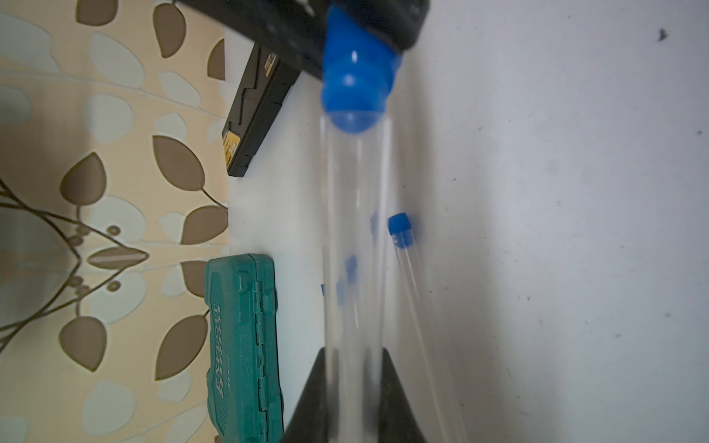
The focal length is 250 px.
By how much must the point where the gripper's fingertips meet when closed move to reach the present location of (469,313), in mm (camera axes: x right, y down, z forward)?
(66, -1, 47)

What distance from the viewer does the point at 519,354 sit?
0.406 ft

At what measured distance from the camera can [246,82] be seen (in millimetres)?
349

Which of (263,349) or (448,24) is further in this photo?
(263,349)

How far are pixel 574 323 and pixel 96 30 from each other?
0.712 meters

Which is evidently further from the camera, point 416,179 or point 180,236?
point 180,236

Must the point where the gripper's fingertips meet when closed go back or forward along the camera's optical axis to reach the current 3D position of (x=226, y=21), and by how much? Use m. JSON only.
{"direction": "back", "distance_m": 0.045}

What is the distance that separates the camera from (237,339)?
296mm

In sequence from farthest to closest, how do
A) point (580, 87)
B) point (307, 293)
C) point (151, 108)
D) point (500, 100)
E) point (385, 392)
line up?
point (151, 108), point (307, 293), point (500, 100), point (580, 87), point (385, 392)

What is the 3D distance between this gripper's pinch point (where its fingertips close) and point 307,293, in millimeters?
187

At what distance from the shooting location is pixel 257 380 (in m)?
0.298

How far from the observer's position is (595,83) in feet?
0.336

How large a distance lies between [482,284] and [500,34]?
124 mm

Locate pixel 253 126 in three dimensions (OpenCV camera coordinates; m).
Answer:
(-0.139, -0.122, 0.340)

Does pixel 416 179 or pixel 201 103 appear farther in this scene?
pixel 201 103

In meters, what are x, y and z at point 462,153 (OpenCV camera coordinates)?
(0.063, -0.037, 0.144)

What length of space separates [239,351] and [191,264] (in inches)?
10.78

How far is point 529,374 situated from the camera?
0.120 m

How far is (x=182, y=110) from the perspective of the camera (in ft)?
1.624

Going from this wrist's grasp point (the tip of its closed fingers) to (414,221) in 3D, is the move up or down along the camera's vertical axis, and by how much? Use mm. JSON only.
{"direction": "up", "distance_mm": 50}

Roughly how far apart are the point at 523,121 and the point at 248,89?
346 millimetres

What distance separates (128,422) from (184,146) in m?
0.464

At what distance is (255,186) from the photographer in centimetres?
39.2

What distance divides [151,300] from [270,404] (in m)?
0.309

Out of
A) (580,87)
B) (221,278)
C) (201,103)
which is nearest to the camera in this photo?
(580,87)

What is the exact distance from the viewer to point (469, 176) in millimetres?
141

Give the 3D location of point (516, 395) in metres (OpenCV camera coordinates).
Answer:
(0.082, 0.083, 0.124)
